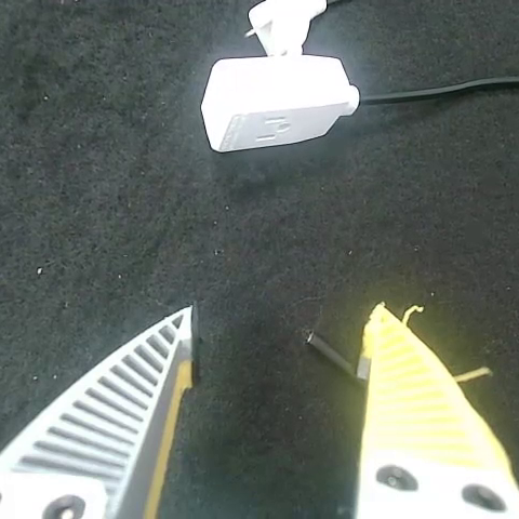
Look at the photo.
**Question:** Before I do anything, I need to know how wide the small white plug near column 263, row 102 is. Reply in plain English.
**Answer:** Something like 1.3 inches.

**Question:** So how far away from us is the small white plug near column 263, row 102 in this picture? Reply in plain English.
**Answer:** 6.7 inches, roughly.

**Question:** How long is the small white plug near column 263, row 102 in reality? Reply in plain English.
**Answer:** Maybe 2.3 inches.

